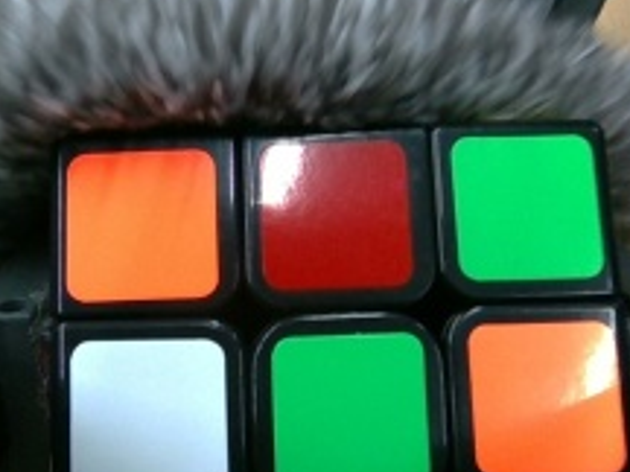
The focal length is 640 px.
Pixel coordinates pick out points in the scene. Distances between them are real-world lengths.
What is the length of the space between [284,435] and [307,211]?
1.02 inches

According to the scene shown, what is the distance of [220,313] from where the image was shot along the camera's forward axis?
0.07 meters

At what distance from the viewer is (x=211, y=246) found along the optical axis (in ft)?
0.24

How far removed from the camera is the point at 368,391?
0.238 feet

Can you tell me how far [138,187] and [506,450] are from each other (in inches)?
2.04

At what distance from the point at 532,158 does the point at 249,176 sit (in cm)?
3.3

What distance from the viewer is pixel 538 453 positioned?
0.07 m

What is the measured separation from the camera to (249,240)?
0.07 meters

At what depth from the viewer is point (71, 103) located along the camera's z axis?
0.08 meters

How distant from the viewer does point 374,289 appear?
75 mm

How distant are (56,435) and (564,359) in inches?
2.33

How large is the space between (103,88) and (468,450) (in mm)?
63

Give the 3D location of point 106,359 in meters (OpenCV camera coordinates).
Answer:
(-0.024, 0.014, 0.071)

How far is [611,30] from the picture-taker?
1.000 feet

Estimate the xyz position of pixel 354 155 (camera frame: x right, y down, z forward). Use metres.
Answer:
(0.004, -0.009, 0.076)

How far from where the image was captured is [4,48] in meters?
0.08

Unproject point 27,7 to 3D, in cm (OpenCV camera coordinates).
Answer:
(-3.7, -3.0, 8.0)

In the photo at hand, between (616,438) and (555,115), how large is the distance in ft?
0.13
